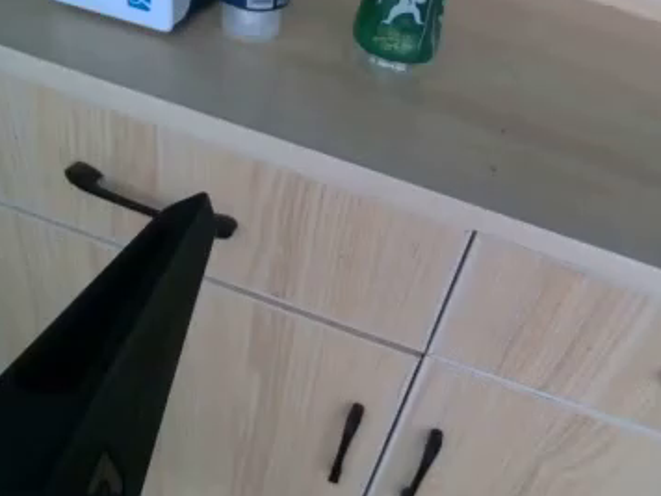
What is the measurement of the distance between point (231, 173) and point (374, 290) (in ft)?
0.410

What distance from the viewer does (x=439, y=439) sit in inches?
20.00

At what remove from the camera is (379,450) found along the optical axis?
546 millimetres

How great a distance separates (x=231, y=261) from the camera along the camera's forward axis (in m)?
0.453

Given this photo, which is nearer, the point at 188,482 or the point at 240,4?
the point at 240,4

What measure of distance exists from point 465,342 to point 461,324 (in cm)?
1.8

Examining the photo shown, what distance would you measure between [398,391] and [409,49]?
267 mm

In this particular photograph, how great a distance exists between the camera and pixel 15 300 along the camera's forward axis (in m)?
0.580

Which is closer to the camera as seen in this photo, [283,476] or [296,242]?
[296,242]

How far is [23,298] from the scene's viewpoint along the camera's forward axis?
574 millimetres

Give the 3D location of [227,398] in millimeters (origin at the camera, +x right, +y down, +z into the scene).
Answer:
(-90, 134, 563)

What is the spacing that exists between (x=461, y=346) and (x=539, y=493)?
0.642 ft

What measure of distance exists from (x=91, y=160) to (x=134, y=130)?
4.6 centimetres

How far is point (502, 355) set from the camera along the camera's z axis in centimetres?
43.9

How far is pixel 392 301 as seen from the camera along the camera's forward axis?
43.0cm

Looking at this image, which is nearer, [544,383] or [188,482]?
[544,383]

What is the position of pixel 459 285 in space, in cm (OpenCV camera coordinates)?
(8.8, 2.5, 40.9)

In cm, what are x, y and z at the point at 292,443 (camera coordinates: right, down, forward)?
(-3.3, 18.1, 57.8)

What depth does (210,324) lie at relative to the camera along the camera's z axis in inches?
19.87

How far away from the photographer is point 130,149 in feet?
1.393

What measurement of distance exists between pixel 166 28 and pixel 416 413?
353 mm
